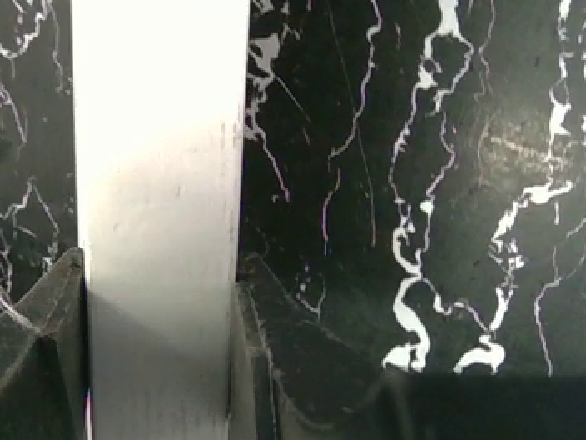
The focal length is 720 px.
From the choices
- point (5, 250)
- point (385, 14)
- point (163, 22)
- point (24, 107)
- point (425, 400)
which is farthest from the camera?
point (5, 250)

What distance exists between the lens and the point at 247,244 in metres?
0.45

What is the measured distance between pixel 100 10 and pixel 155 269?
0.04 metres

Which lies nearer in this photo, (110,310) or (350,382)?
(350,382)

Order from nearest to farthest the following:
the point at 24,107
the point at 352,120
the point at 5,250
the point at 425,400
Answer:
the point at 425,400 < the point at 352,120 < the point at 24,107 < the point at 5,250

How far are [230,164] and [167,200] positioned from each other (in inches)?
0.49

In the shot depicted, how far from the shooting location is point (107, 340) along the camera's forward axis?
0.428 feet

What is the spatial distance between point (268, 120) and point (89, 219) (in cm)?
30.0

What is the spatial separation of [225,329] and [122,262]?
0.077 ft

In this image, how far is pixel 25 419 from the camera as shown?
0.09 m

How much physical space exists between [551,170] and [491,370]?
0.12 metres

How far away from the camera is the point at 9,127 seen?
0.48m

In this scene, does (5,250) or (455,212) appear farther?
(5,250)

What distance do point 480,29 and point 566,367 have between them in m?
0.19

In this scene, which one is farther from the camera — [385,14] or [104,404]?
[385,14]

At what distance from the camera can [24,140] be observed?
482 millimetres

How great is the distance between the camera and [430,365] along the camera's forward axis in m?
0.44

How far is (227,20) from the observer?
4.41 inches

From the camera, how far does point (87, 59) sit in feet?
0.36

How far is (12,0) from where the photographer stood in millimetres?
443

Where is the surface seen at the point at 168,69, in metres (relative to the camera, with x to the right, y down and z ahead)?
(-0.020, -0.024, 0.114)

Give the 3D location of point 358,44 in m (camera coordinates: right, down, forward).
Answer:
(0.033, -0.092, 0.382)

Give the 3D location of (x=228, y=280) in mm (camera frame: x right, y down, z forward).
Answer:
(-12, 11, 130)
